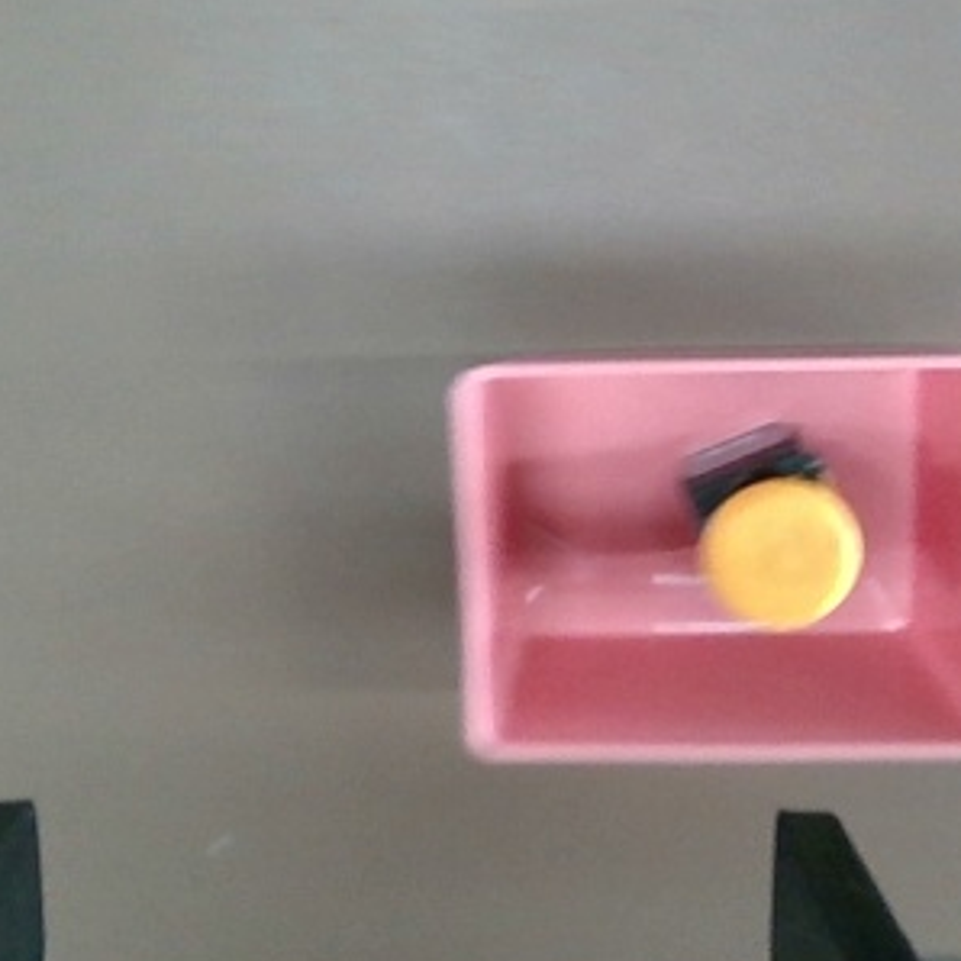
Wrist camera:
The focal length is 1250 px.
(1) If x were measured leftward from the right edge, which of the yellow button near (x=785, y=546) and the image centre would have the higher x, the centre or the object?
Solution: The centre
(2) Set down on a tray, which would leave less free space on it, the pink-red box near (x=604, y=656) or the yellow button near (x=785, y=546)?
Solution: The pink-red box
